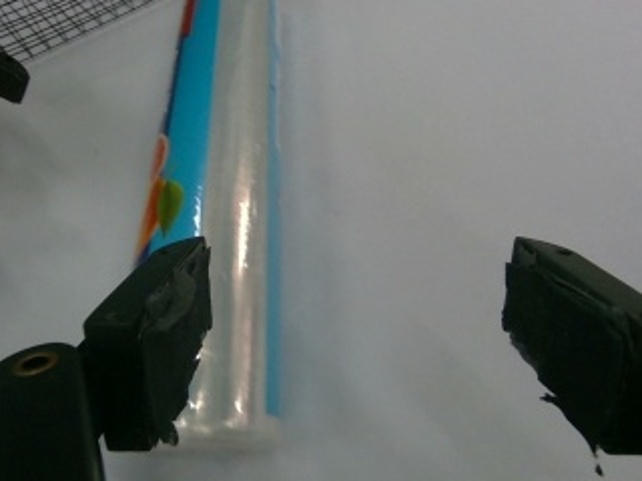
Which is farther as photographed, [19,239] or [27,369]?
[19,239]

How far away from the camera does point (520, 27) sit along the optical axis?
0.31m

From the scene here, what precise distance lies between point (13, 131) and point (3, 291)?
0.11 metres

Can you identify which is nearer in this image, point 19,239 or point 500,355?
point 500,355

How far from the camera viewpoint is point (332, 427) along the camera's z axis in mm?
177

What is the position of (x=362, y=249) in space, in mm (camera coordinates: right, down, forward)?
(21, 5, 218)

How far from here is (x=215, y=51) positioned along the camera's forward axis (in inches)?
8.39

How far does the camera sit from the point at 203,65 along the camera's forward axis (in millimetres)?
208

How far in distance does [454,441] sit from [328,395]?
0.175 feet

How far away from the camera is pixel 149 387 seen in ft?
0.22

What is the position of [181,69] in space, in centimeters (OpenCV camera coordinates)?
(-6.7, -8.3, 20.9)

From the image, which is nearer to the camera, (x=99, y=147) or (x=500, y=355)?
(x=500, y=355)

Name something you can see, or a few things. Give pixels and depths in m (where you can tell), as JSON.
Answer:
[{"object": "box", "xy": [227, 201]}, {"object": "basket", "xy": [47, 23], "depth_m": 0.311}]

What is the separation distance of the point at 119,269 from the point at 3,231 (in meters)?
0.07

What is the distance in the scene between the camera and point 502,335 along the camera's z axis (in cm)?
19.5

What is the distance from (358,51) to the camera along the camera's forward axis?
0.30m

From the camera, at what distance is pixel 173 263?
8.6 centimetres

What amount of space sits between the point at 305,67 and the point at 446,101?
94 millimetres
